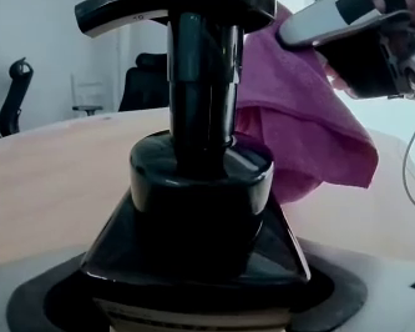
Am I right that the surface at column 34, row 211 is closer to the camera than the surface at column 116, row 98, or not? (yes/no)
Yes.
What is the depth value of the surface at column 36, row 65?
116.6 cm.
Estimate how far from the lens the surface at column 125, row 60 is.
149.0 cm.
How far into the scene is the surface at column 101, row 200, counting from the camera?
15.4 cm.
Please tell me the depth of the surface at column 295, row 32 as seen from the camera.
12.0 cm.
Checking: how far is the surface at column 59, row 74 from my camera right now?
136.5 cm.
